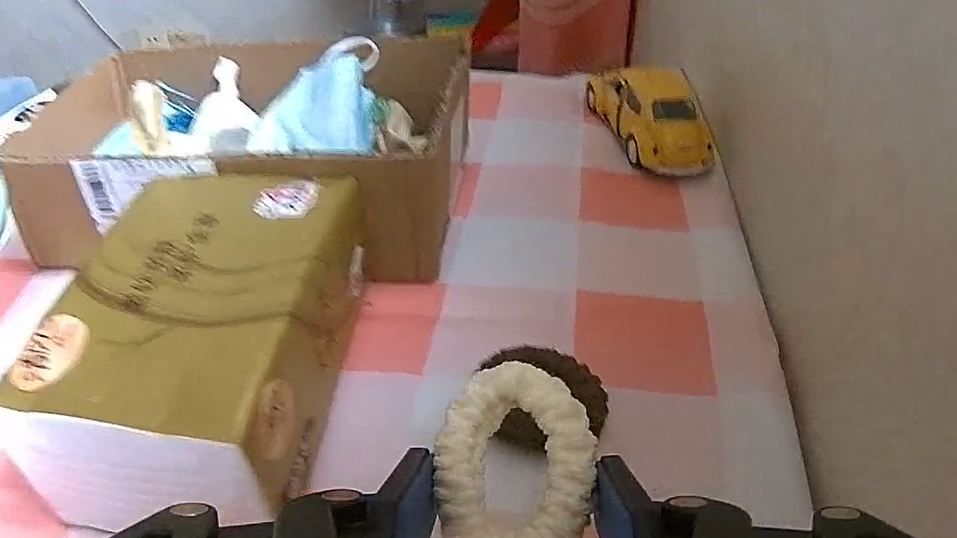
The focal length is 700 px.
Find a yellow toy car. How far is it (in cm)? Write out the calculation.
Pixel: (651, 108)
Edges: (616, 135), (699, 103)
Size in the image = √((699 − 616)² + (135 − 103)²) = 89 px
Physical size ≈ 5.2 cm
Distance from the camera = focal length × physical size / size in the image = 700 × 5.2 / 89 = 40.9 cm
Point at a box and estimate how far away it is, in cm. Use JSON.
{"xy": [66, 196], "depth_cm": 27.0}
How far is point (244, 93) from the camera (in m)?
0.372
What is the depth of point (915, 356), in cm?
17.3
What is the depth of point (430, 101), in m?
0.376
